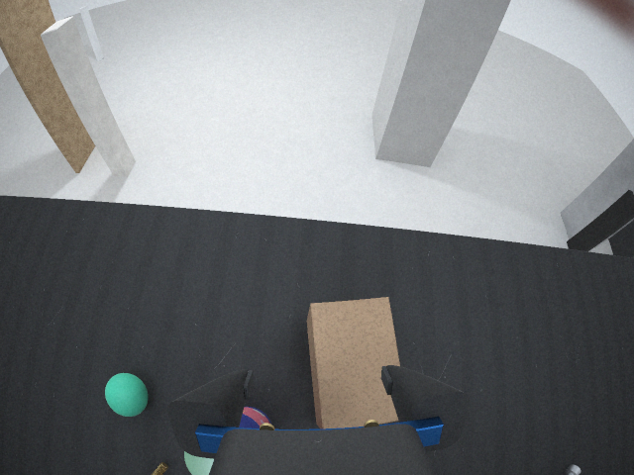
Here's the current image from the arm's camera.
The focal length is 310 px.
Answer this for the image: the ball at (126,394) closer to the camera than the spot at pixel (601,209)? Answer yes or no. Yes.
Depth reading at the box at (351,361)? About 8.1 in.
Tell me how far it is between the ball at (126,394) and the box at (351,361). About 7.2 in.
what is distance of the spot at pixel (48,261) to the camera About 10.8 in.
